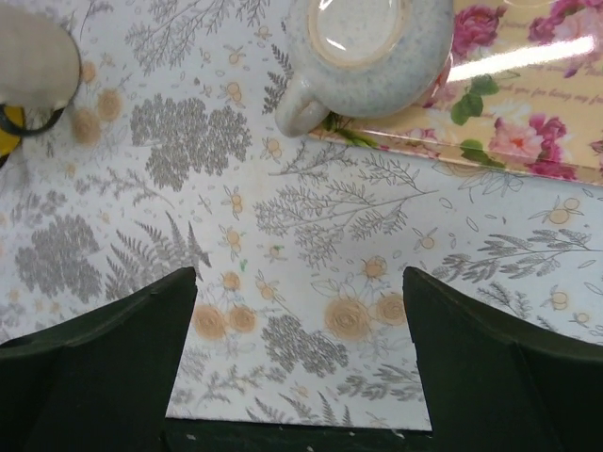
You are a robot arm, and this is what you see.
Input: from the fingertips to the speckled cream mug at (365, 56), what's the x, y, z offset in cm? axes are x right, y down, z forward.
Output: [3.4, -10.8, 4.1]
